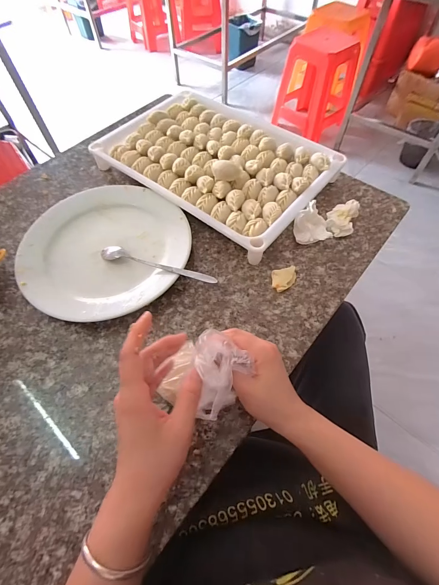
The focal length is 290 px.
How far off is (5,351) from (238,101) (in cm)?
226.5

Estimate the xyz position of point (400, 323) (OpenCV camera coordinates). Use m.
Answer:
(0.785, 0.134, 1.271)

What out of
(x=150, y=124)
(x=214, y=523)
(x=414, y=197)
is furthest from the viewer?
(x=414, y=197)

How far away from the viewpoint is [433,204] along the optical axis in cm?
144.6

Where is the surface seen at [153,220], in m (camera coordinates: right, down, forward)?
(-0.106, -0.115, 0.468)

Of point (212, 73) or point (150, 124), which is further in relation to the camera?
point (212, 73)

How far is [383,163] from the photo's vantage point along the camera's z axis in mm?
1684

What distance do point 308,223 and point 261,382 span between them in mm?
262

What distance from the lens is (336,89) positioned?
195.7cm

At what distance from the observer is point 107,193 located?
0.492m

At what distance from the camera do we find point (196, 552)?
326 millimetres

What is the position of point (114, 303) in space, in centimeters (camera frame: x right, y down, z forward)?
(-13.8, 1.4, 38.6)

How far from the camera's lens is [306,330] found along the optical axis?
0.385m

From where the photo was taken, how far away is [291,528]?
1.112 ft

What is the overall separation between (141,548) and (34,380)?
0.235 metres

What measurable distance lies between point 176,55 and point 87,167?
2036mm

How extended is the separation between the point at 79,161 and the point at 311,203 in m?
0.452

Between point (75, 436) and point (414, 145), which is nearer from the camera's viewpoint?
point (75, 436)

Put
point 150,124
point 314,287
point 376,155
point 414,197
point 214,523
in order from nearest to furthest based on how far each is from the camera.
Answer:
point 214,523 < point 314,287 < point 150,124 < point 414,197 < point 376,155

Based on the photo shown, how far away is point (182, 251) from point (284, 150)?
257mm

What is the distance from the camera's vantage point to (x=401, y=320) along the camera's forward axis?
1.270 m

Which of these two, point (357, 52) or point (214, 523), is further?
point (357, 52)

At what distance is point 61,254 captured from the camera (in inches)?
17.12
